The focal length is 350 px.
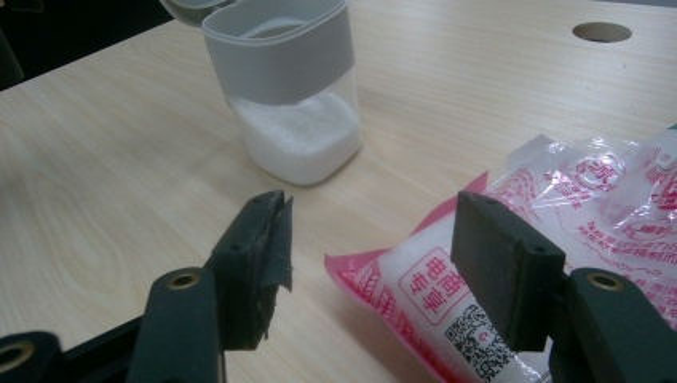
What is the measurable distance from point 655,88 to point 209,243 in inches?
14.03

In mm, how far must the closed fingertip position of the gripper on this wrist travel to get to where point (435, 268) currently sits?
49

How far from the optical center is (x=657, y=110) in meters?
0.254

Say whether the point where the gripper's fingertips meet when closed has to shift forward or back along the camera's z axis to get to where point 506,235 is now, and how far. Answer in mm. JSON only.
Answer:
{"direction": "back", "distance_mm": 38}

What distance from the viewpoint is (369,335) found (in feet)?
0.550

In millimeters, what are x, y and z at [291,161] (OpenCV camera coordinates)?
(-30, -19, 228)

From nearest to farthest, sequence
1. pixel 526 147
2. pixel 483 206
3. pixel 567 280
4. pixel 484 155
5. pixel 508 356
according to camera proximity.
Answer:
pixel 567 280, pixel 483 206, pixel 508 356, pixel 526 147, pixel 484 155

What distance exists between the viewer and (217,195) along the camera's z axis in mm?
252

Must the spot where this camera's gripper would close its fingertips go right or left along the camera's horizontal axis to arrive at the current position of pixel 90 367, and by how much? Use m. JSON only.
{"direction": "left", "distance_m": 0.051}

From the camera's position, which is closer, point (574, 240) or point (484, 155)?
point (574, 240)

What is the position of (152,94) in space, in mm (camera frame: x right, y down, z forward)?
(-204, -106, 380)

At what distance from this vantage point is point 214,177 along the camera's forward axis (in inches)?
10.49

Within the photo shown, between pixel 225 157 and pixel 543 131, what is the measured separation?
245 mm

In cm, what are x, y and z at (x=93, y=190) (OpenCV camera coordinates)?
(-19.5, -0.1, 27.6)

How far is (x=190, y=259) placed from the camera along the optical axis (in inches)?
8.43

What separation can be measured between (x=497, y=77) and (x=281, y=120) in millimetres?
216

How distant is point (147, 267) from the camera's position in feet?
0.704

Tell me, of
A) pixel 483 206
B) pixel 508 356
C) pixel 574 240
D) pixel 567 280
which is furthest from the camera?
pixel 574 240

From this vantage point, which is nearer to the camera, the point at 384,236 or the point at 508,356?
the point at 508,356

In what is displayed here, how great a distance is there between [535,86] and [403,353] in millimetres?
254

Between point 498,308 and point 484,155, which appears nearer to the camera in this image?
point 498,308

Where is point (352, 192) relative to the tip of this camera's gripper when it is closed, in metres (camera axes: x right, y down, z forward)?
(0.001, -0.006, 0.124)

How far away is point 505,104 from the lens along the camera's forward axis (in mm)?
284

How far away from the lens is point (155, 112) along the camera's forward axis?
0.351 m

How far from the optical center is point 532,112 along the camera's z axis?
0.891ft

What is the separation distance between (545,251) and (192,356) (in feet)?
0.214

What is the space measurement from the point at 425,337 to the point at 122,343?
0.355ft
